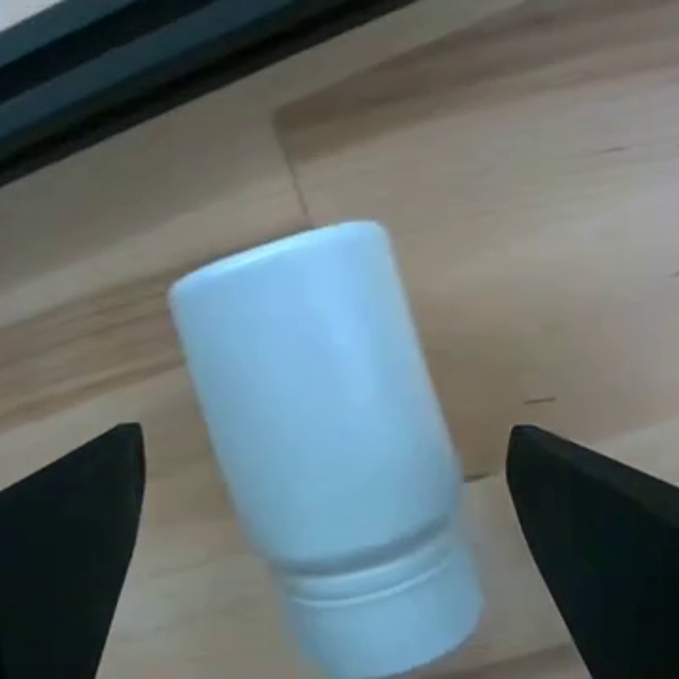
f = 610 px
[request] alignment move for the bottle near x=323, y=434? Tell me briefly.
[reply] It needs 0.2 cm to the left and 0.7 cm up.
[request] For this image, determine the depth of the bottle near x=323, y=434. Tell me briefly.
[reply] It's 10.1 cm away.
